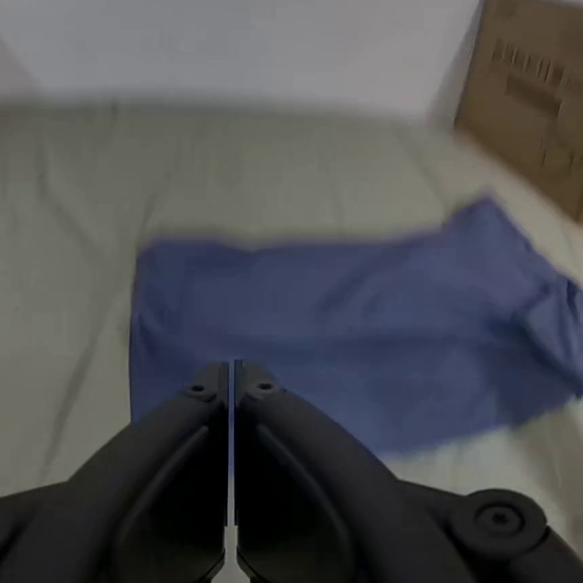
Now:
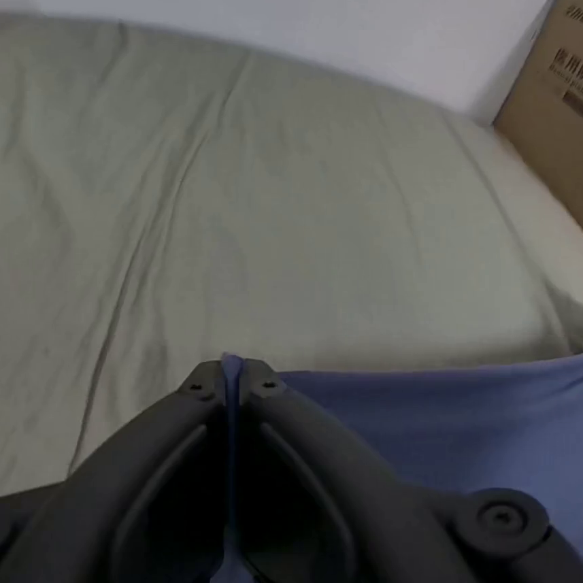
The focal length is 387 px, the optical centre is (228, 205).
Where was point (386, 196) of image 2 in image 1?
[325, 199]
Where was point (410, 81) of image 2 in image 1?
[367, 101]
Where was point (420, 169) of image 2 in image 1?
[363, 173]
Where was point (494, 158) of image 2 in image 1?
[447, 152]
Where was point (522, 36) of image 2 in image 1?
[463, 37]
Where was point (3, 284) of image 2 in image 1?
[52, 281]
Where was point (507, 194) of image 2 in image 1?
[453, 180]
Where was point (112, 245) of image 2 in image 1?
[120, 252]
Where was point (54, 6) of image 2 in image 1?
[59, 91]
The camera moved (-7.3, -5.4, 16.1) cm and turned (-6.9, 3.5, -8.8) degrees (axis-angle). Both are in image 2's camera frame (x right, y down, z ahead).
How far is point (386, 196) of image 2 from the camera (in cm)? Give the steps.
In image 1: (325, 199)
Lens distortion: too large to triangulate
Estimated depth ≈ 46.8 cm
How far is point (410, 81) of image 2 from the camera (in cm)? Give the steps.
In image 1: (367, 101)
Lens distortion: too large to triangulate
Estimated depth ≈ 91.2 cm
